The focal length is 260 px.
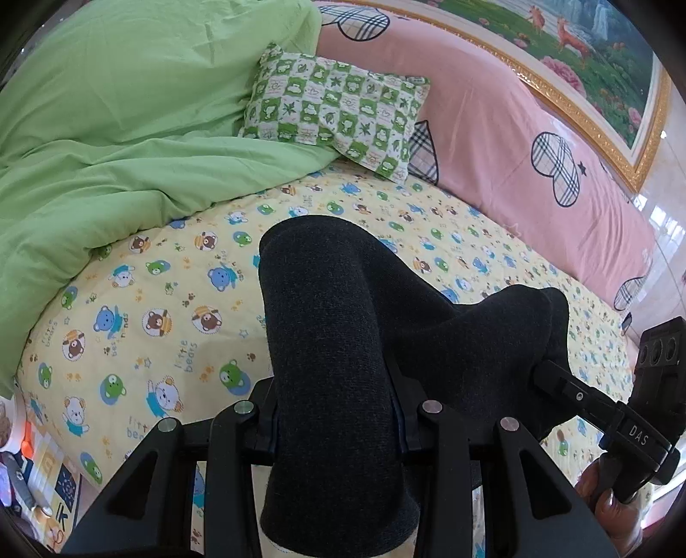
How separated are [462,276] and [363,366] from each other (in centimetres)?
37.7

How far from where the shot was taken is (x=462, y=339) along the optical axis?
0.131 metres

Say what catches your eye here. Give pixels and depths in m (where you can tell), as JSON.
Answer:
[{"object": "green duvet", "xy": [107, 128]}, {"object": "green checked pillow", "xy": [338, 107], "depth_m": 0.403}, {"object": "pink headboard cover", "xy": [492, 142], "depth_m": 0.442}, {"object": "yellow bed sheet", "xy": [171, 309], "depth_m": 0.215}]

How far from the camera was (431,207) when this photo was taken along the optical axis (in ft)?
1.656

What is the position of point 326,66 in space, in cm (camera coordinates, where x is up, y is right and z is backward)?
(44.2, -2.2, -39.0)

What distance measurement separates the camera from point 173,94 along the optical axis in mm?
293

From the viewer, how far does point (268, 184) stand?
0.393 meters

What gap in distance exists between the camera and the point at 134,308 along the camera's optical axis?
0.649 ft

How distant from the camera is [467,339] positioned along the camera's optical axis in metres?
0.132

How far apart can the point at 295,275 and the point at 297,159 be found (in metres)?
0.385

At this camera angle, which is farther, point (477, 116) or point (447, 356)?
point (477, 116)

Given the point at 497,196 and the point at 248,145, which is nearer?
the point at 248,145

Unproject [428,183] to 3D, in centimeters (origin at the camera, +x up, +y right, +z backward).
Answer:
(23.9, 20.9, -54.5)

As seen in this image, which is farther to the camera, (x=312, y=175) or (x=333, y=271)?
(x=312, y=175)

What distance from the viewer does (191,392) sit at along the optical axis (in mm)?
174

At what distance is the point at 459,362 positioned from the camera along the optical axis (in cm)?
12.6

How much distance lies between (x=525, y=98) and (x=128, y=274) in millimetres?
787

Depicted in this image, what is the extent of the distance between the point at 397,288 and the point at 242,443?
0.342 feet
